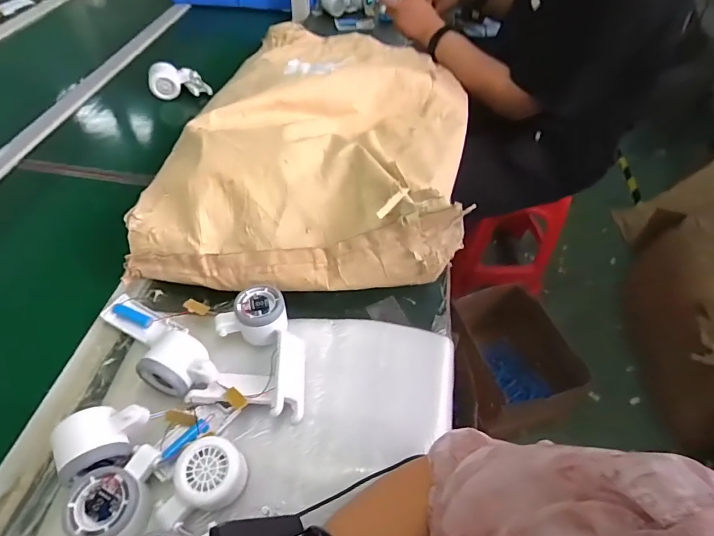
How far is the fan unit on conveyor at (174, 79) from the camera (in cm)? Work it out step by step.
Edge pixels: (148, 87), (211, 87)
Real span ≈ 12.9 cm
Span in the image = 211 − 148 = 63 px
Focal length ≈ 420 px
Depth = focal length × real span / span in the image = 420 × 12.9 / 63 = 86.0 cm
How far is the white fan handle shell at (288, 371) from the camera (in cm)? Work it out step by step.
Edge pixels: (285, 330), (278, 416)
Real span ≈ 9.6 cm
Span in the image = √((285 − 278)² + (416 − 330)²) = 86 px
Depth = focal length × real span / span in the image = 420 × 9.6 / 86 = 46.9 cm
